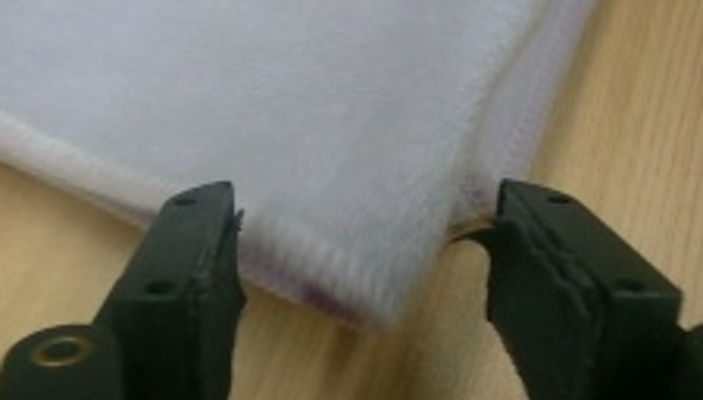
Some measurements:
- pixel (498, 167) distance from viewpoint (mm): 139
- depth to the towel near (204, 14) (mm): 166
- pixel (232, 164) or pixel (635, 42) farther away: pixel (635, 42)
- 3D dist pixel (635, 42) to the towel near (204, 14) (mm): 103
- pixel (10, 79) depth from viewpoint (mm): 154
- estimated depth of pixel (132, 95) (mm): 155
